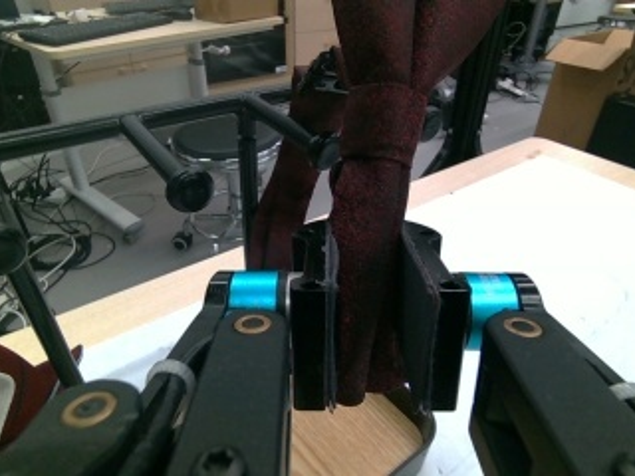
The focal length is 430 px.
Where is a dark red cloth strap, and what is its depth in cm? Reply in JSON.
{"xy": [383, 110], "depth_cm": 7.4}
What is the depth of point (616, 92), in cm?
192.1
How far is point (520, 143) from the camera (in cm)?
66.5
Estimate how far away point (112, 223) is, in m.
1.51
